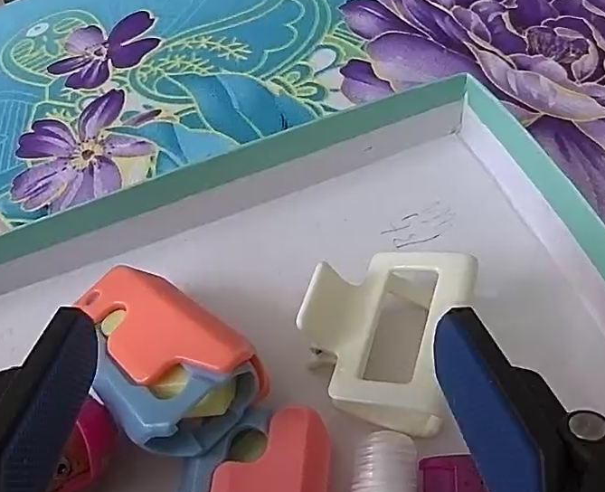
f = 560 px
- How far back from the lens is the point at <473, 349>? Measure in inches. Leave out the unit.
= 3.7
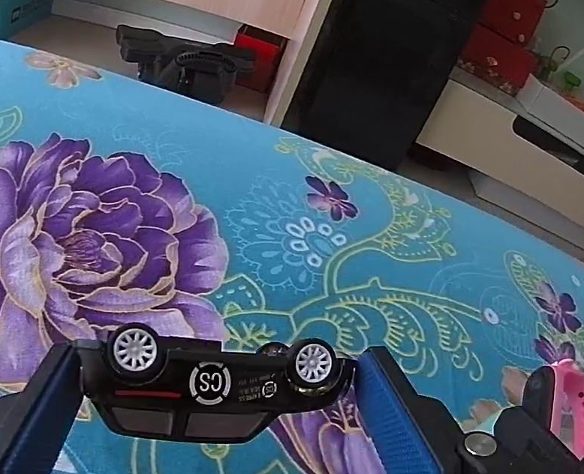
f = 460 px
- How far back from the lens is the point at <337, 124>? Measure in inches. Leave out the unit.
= 50.7
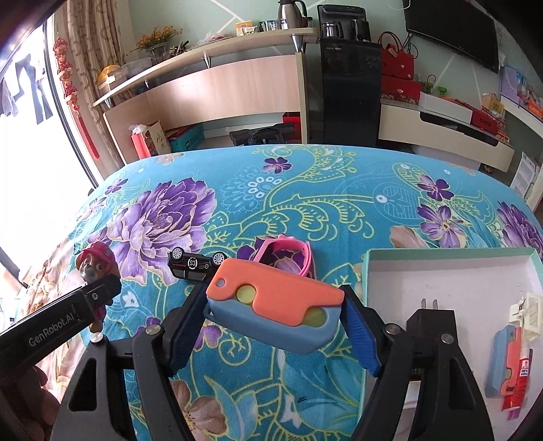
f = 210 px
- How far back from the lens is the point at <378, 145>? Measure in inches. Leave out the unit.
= 43.7
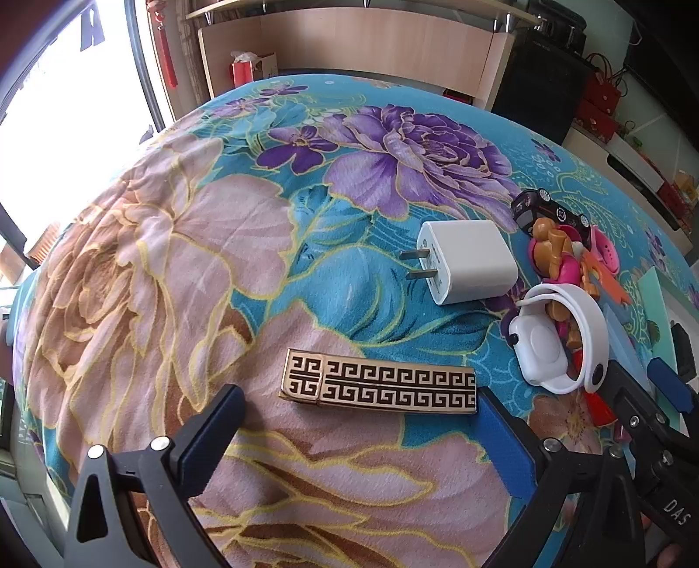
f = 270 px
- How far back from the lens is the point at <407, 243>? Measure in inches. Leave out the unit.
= 5.9
